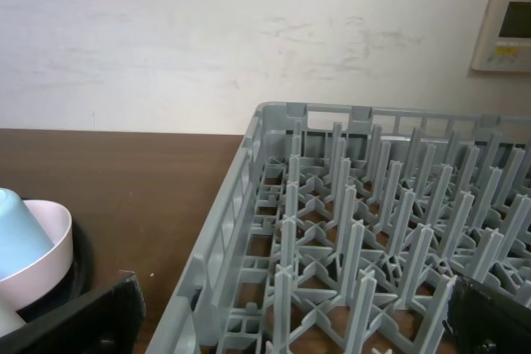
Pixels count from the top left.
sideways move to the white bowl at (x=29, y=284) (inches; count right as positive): -8.7
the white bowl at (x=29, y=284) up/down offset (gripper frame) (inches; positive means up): -4.8
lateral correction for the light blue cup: left
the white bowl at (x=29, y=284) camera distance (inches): 10.4
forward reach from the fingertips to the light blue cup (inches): 5.5
